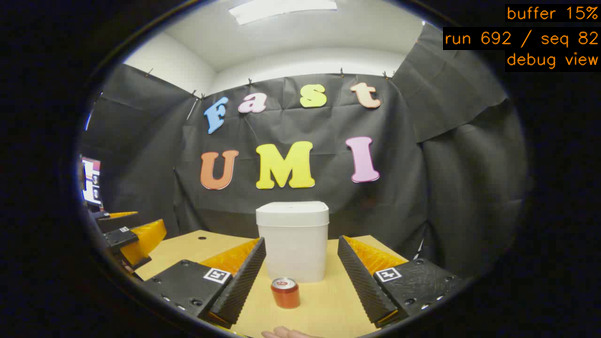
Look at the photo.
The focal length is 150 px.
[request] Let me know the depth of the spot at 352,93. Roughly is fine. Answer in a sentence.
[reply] Its depth is about 89 centimeters.
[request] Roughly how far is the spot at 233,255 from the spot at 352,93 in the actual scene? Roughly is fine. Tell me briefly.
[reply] About 116 centimeters apart.
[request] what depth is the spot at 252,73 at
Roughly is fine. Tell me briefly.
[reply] Approximately 118 centimeters.
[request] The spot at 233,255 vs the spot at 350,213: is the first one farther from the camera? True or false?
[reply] false
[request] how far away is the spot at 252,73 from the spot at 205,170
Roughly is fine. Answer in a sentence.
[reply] That's roughly 122 centimeters.
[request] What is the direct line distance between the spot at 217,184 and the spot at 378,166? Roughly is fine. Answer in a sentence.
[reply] I get 103 centimeters.
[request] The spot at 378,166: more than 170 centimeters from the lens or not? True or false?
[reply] false
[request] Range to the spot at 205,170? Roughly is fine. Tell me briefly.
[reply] Roughly 91 centimeters.
